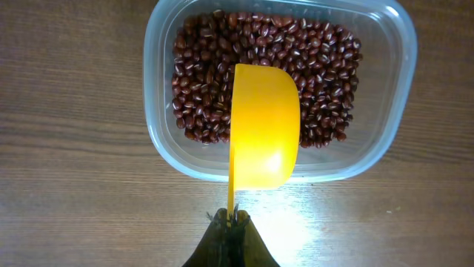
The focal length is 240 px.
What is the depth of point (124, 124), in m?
0.206
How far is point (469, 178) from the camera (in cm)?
28.2
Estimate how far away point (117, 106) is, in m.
0.201
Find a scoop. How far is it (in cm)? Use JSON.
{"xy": [265, 100], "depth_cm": 10.5}
